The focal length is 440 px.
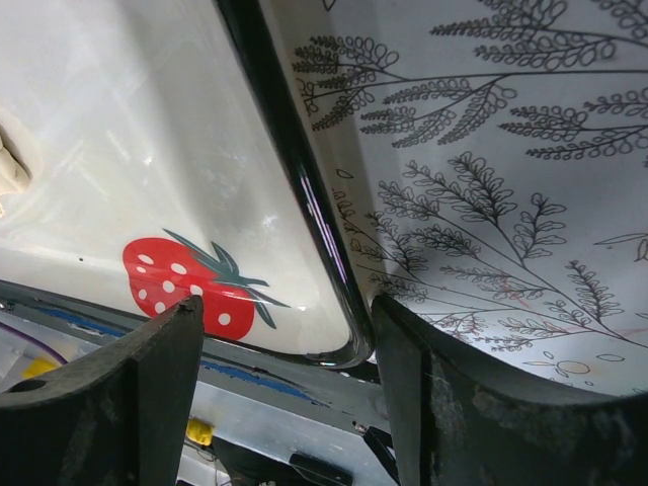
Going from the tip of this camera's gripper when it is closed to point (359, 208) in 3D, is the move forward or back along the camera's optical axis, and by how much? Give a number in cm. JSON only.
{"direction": "back", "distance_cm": 3.4}

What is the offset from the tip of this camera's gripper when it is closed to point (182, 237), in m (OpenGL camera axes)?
(-0.037, 0.022, -0.001)

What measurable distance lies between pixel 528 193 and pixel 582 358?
0.075 metres

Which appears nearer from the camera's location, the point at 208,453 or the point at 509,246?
the point at 509,246

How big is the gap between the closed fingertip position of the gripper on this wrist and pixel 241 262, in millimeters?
21

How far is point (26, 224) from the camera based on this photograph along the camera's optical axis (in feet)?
0.636

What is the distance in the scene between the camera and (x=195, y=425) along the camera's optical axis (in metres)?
0.640

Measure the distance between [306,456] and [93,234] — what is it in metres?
0.449

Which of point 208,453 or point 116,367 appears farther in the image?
point 208,453

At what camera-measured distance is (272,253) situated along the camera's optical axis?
0.452 ft

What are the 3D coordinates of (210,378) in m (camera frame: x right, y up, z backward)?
(-0.091, -0.108, -0.341)

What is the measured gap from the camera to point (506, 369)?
86mm

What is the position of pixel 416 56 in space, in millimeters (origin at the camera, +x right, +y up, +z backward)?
(16, 32, -76)

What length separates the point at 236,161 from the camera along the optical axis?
109 mm

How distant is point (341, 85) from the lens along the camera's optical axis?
85 mm

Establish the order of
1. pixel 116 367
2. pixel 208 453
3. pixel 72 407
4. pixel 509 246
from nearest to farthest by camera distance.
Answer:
pixel 72 407, pixel 116 367, pixel 509 246, pixel 208 453

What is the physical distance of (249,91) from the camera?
8.9 centimetres

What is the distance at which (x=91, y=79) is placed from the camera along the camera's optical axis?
101mm

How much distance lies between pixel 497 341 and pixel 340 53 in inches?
4.34

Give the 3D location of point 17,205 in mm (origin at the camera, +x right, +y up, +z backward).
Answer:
(-133, 17, -179)

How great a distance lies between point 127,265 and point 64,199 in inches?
1.64

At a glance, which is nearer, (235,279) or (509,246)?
(509,246)

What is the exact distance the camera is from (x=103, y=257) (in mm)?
193

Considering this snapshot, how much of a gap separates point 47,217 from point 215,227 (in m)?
0.093

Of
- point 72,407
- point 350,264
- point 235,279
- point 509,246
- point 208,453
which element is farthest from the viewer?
point 208,453

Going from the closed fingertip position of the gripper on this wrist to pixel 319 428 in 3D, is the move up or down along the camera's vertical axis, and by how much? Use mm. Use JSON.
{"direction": "down", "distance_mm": 130}

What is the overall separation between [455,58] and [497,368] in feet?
0.185
